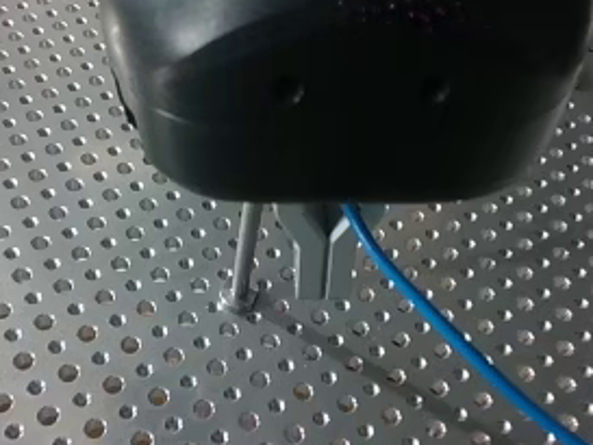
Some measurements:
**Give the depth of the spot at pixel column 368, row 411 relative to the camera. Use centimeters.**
The depth is 29.0cm.

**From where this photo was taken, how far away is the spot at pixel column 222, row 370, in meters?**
It's about 0.294m away.

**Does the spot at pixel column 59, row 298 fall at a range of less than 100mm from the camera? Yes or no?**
No

